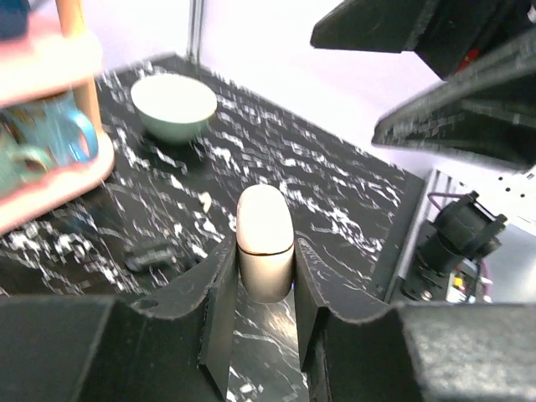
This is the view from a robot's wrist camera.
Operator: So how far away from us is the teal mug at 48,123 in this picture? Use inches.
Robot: 17 in
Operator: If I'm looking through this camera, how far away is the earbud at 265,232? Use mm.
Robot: 123 mm
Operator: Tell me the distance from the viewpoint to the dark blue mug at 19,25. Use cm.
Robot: 39 cm
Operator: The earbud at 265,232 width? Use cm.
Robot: 2 cm
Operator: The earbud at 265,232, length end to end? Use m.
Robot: 0.05 m
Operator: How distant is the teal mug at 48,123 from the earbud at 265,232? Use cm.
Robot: 43 cm
